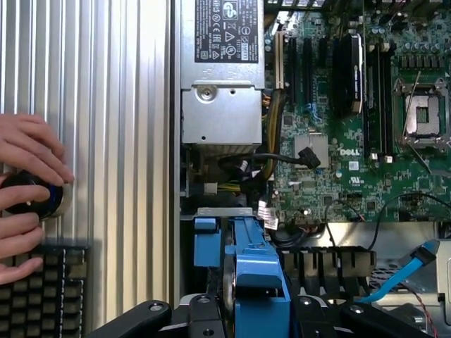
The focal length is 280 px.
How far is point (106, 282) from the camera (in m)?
0.375
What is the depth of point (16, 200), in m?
0.293
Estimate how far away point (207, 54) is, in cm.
21.8
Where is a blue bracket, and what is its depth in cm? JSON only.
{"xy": [207, 237], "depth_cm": 22.4}
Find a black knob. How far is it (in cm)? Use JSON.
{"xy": [49, 208], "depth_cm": 34.4}
